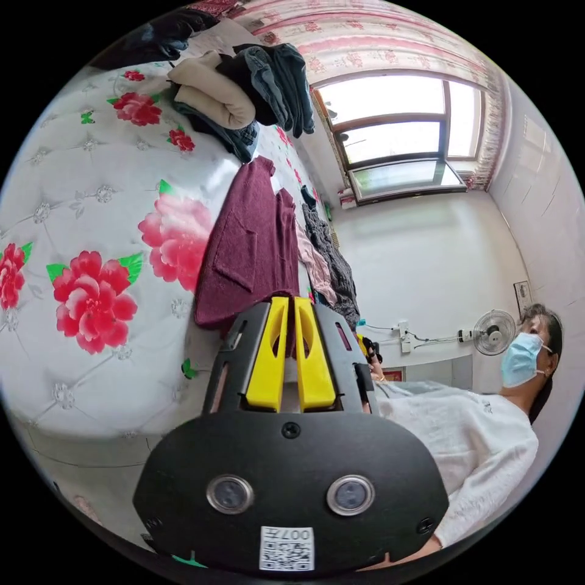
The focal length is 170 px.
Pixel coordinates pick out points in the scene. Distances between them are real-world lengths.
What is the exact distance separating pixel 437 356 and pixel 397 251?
1.411 meters

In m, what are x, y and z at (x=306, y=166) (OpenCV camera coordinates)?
(0.155, -1.598, 1.748)

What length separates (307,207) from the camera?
4.068 ft

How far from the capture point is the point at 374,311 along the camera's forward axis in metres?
1.938

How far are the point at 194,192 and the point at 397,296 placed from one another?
7.040ft

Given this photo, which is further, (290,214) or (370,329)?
(370,329)

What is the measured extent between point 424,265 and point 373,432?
7.859 feet

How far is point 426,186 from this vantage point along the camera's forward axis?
1582 mm

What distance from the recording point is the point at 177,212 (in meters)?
0.285

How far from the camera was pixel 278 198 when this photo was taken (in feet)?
2.550

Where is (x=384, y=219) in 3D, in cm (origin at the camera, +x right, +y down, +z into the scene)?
(127.4, -109.8, 208.2)

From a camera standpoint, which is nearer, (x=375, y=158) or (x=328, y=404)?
(x=328, y=404)

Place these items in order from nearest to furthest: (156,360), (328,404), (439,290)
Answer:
(328,404)
(156,360)
(439,290)

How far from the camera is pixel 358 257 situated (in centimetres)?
217.6

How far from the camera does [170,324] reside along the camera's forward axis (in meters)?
0.253

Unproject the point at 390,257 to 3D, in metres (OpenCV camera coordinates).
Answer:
(1.243, -0.508, 1.976)

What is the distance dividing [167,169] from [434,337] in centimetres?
245.1

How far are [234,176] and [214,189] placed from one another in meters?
0.142

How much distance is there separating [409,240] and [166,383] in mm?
2567

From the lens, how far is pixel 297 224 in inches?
36.97

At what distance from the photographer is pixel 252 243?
19.63 inches

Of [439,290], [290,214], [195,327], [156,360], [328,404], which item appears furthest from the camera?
[439,290]

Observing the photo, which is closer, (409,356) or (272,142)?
(272,142)
